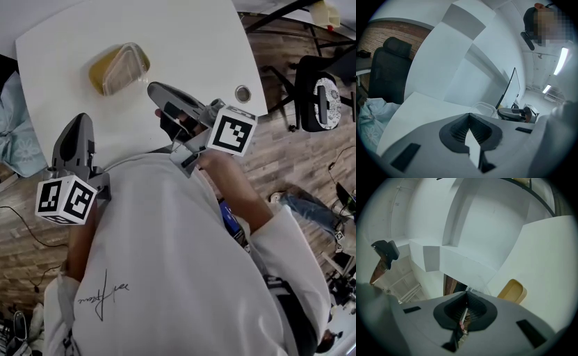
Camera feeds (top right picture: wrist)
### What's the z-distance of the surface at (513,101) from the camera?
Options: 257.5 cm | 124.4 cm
124.4 cm

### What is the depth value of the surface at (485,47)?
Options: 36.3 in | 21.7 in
21.7 in

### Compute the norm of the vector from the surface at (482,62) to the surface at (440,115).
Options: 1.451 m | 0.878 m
0.878 m

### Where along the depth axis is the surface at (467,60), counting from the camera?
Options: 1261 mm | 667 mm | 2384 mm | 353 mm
667 mm

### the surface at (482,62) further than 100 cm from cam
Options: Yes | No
No

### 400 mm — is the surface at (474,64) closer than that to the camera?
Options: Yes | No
No

